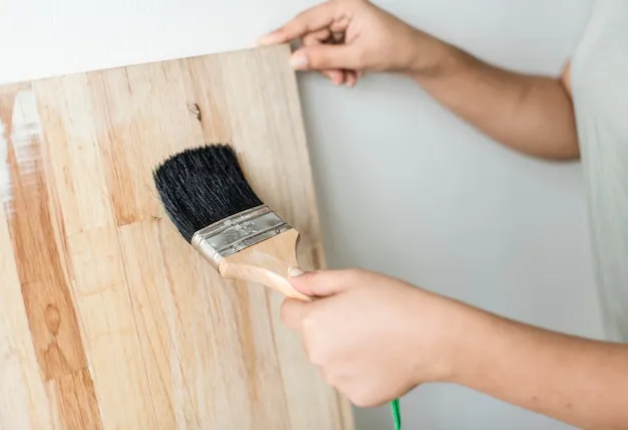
Q1. Measure the straight-line distance from the wooden brush handle at (x=266, y=263) to the black bristle at (x=203, y=187). (in millimeters)
A1. around 81 mm

Q2. wondering how long the metal ferrule is
(in millimeters)
A2. around 62 mm

Q3. The metal ferrule — depth? (in millimeters)
A3. around 673 mm

